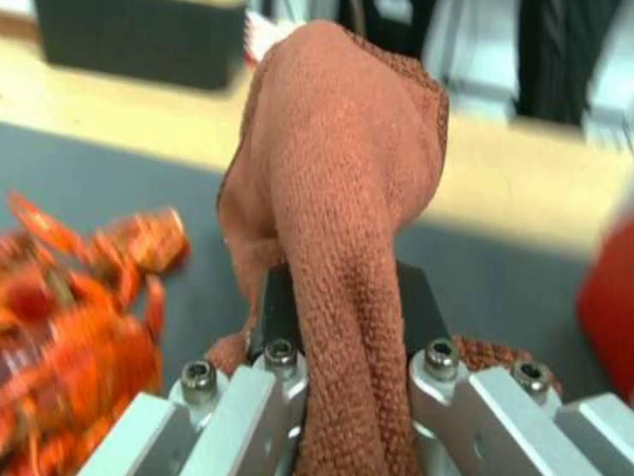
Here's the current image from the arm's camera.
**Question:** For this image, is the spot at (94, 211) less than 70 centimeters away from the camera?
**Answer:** yes

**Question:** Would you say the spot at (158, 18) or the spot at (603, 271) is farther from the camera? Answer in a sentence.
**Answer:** Between the spot at (158, 18) and the spot at (603, 271), the object deeper in the scene is the spot at (158, 18).

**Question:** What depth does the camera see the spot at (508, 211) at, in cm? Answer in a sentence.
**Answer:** Looking through the camera, the spot at (508, 211) is about 39.6 centimeters away.

